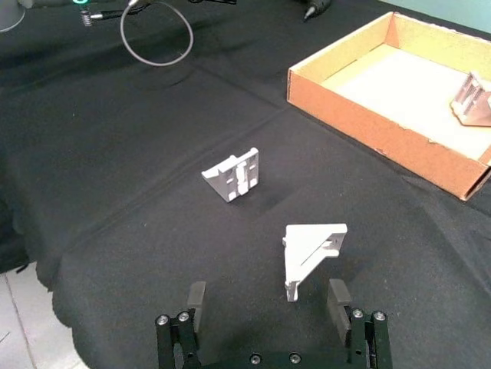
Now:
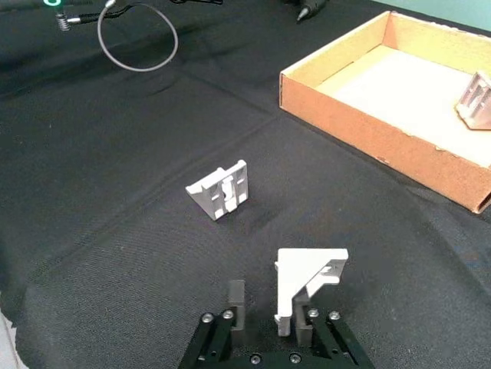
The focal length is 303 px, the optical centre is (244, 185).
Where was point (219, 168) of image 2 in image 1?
[232, 156]
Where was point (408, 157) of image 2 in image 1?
[404, 148]
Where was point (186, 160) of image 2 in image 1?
[200, 148]
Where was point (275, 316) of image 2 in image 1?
[285, 282]
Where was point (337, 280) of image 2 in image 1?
[337, 254]
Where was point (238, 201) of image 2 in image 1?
[250, 185]
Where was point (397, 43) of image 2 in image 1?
[399, 42]
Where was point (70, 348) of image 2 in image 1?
[104, 308]
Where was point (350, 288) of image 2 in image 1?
[349, 262]
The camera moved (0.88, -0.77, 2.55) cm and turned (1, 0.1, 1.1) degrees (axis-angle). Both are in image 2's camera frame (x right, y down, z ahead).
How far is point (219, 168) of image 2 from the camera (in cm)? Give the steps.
Match in image 1: (232, 156)
Lens distortion: small
Corrected for the turn = (232, 156) rotated by (-1, -0.1, -1.1) degrees = (231, 162)
Disparity in x = 231 − 219 = 12 px
Pixels from centre = 231 − 244 = -13 px
Depth = (focal length × move right − pixels from centre × move ahead) ÷ disparity = (303 × 0.88 − (-13) × 2.55) ÷ 12 = (266.64 − (-33.15)) ÷ 12 = 299.79 ÷ 12 = 25.0 cm
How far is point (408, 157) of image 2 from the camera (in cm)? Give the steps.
Match in image 1: (404, 148)
Lens distortion: small
Corrected for the turn = (404, 148) rotated by (-1, -0.1, -1.1) degrees = (402, 150)
Disparity in y = 150 − 157 = -7 px, too small to triangulate
Depth ≈ 23.8 cm
